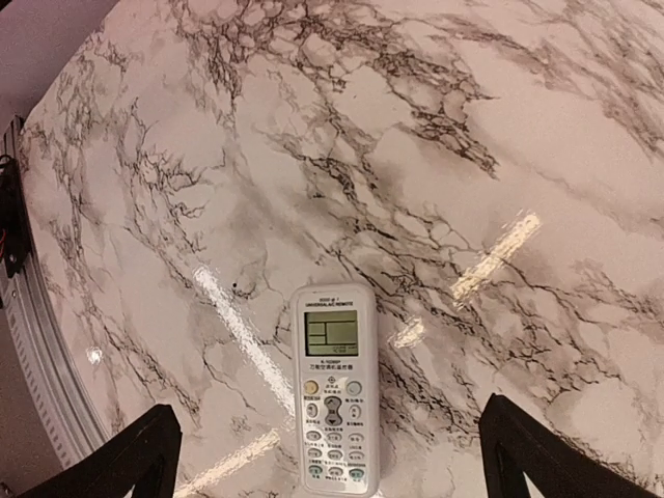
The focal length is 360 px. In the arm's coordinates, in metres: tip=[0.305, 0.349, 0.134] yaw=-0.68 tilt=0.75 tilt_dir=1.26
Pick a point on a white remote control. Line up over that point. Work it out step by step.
White remote control: pixel (333, 321)
Going straight down, the gripper lands at: (389, 373)
Offset right in the picture ≈ -0.027 m
Offset up in the picture ≈ 0.032 m
Picture right, in the arm's axes = (cos(yaw), sin(yaw)) = (cos(-0.68), sin(-0.68)) = (0.778, -0.629)
Picture up, in the arm's axes = (-sin(yaw), cos(yaw)) = (0.629, 0.778)
Move = offset right × picture right + offset up × picture up = -0.027 × (0.778, -0.629) + 0.032 × (0.629, 0.778) = (-0.001, 0.042) m
Target = tip + move = (0.305, 0.349) + (-0.001, 0.042) = (0.304, 0.391) m
Distance to move = √((-0.001)² + 0.042²) = 0.042 m
Already lined up (within 0.02 m)? 0.042 ≥ 0.02, so no
